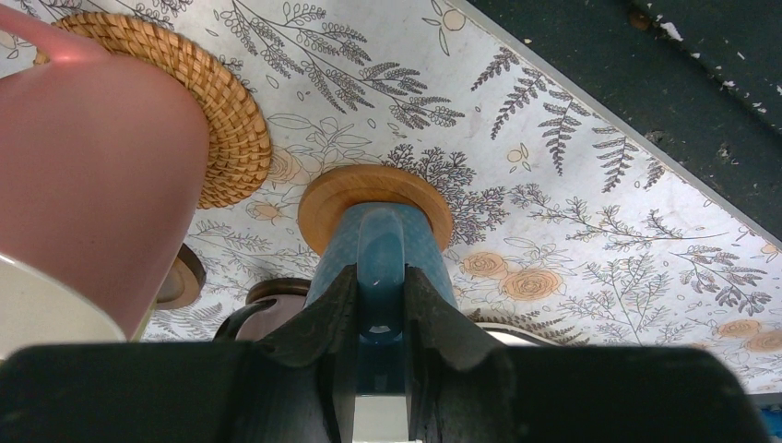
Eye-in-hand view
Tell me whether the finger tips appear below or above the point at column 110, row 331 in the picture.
above
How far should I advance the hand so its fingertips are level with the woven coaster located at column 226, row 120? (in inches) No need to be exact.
3 inches
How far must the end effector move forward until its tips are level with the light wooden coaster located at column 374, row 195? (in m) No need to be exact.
0.07 metres
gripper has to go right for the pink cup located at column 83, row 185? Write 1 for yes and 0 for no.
0
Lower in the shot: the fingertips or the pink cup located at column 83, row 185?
the fingertips
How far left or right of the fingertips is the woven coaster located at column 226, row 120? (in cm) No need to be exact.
8 centimetres left
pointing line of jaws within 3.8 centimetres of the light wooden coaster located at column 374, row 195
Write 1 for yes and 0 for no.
1
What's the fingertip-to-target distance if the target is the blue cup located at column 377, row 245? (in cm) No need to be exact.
2 centimetres
